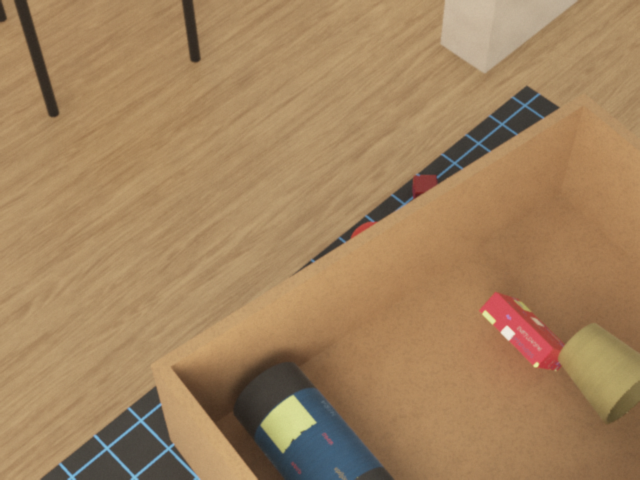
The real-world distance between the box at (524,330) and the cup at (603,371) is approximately 0.10 m.
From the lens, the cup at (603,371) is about 1.21 m away.
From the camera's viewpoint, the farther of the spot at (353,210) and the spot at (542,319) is the spot at (353,210).
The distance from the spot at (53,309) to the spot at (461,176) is 1.39 m.
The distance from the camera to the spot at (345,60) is 2.84 m.
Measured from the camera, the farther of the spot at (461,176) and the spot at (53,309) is the spot at (53,309).
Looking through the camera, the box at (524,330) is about 1.25 m away.
